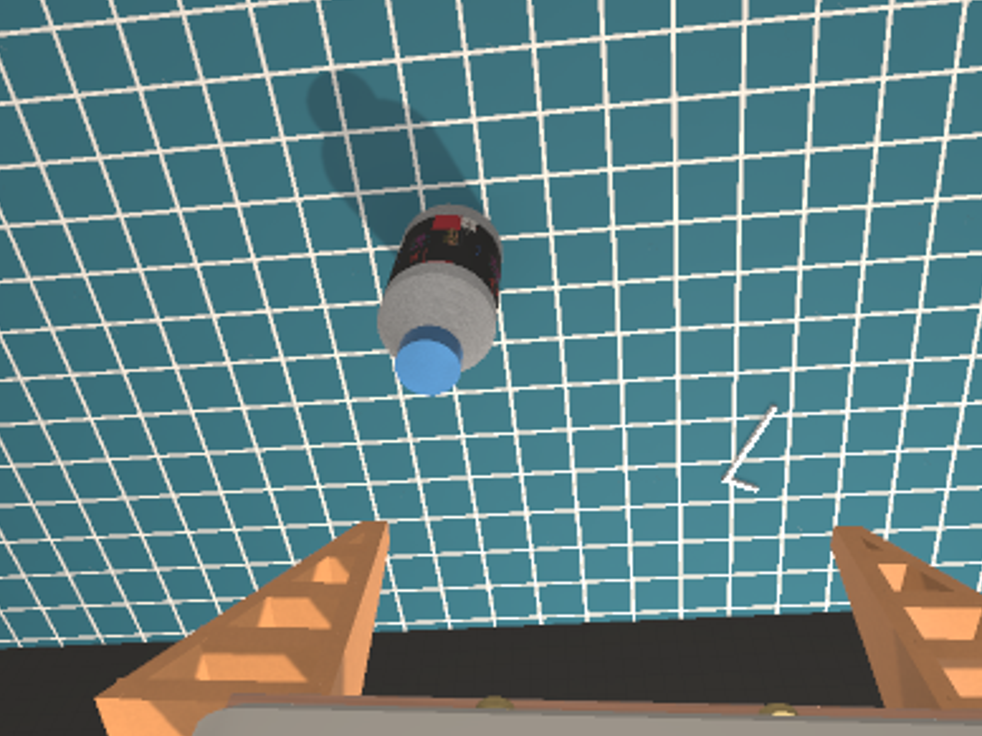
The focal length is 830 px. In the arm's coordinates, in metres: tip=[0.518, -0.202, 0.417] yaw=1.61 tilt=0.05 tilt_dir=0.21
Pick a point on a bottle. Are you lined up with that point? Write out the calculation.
Bottle: pixel (441, 297)
Where the gripper would land: (562, 80)
Offset right in the image ~ -0.059 m
Offset up in the image ~ -0.075 m
Image right, in the arm's axes = (cos(yaw), sin(yaw)) = (cos(1.61), sin(1.61)) = (-0.039, 0.999)
Image up, in the arm's axes = (-sin(yaw), cos(yaw)) = (-0.999, -0.039)
Move = offset right * image right + offset up * image up = -0.059 * (-0.039, 0.999) + (-0.075) * (-0.999, -0.039) = (0.077, -0.056) m
Target = tip + move = (0.518, -0.202) + (0.077, -0.056) = (0.595, -0.258) m
Distance to move = sqrt(0.077**2 + (-0.056)**2) = 0.095 m
Lined up (within 0.02 m)? 0.095 >= 0.02, so no
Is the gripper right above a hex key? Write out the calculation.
Hex key: pixel (745, 451)
Where the gripper would land: (562, 80)
Offset right in the image ~ 0.118 m
Offset up in the image ~ -0.243 m
Image right, in the arm's axes = (cos(yaw), sin(yaw)) = (cos(1.61), sin(1.61)) = (-0.039, 0.999)
Image up, in the arm's axes = (-sin(yaw), cos(yaw)) = (-0.999, -0.039)
Move = offset right * image right + offset up * image up = 0.118 * (-0.039, 0.999) + (-0.243) * (-0.999, -0.039) = (0.238, 0.127) m
Target = tip + move = (0.518, -0.202) + (0.238, 0.127) = (0.756, -0.075) m
Distance to move = sqrt(0.238**2 + 0.127**2) = 0.270 m
Lined up (within 0.02 m)? 0.270 >= 0.02, so no
